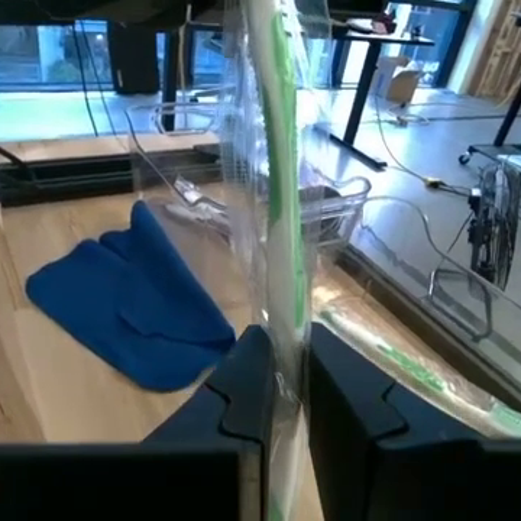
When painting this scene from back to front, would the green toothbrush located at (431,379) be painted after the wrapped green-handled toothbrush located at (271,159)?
no
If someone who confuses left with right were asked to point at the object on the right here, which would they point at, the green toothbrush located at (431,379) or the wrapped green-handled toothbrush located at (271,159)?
the wrapped green-handled toothbrush
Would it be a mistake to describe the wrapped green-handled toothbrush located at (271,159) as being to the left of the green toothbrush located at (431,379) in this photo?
no
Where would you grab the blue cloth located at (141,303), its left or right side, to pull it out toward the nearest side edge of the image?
left
